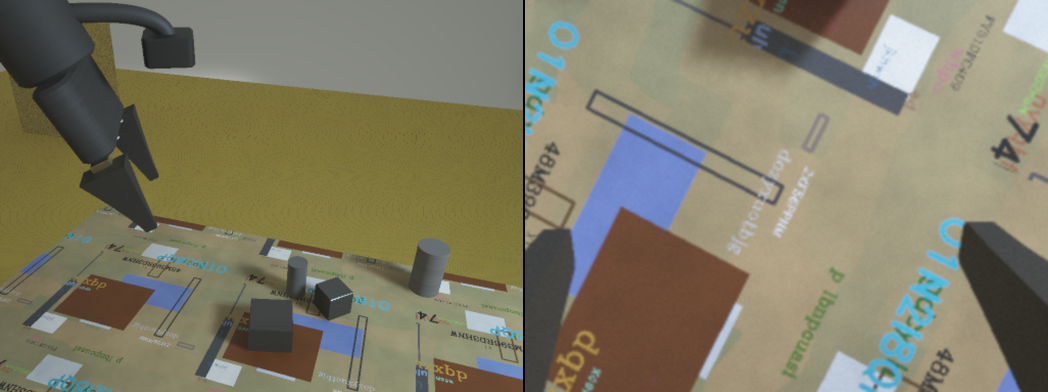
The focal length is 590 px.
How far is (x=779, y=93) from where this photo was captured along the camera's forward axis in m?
0.294

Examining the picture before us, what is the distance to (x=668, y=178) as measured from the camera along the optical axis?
0.976 ft

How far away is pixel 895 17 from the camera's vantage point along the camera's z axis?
29.2 cm

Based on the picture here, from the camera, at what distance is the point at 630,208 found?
0.979 ft
